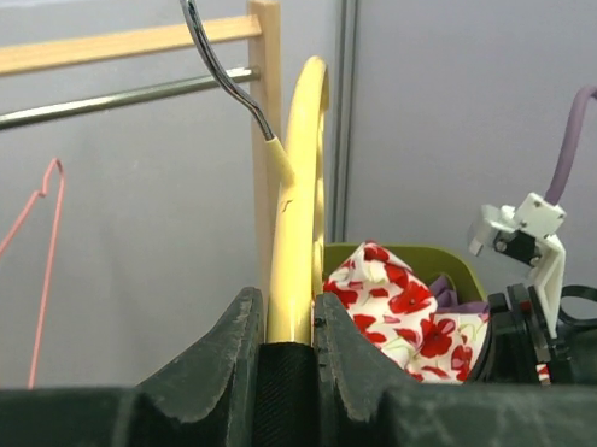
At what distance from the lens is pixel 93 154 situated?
2.010 feet

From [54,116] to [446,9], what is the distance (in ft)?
2.15

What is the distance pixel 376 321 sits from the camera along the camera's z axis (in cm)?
70.3

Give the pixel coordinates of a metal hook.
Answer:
[198,25]

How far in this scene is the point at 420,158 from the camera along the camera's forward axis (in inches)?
35.90

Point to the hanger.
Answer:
[299,206]

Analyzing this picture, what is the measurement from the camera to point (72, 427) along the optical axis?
0.04m

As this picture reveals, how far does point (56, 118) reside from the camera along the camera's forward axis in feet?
1.02

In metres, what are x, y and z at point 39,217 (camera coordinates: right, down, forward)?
(-0.295, -0.007, 0.587)

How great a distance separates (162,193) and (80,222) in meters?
0.12

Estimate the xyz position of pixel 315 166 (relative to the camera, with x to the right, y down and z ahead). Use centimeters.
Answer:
(0.5, -1.8, 16.4)

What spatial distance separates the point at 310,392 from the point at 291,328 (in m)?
0.02

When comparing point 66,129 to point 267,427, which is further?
point 66,129

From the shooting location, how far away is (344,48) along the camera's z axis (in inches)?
35.16

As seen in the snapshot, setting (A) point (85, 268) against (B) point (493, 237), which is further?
(A) point (85, 268)

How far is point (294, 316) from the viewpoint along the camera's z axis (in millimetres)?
127

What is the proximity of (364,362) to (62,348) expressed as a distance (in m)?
0.67

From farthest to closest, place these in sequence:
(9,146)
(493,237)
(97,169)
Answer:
(97,169) > (9,146) > (493,237)

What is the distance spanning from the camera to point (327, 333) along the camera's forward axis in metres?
0.12
